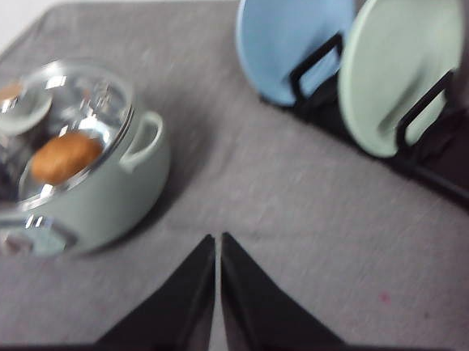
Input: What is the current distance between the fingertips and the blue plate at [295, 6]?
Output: 44.8 centimetres
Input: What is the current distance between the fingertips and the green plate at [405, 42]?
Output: 38.6 centimetres
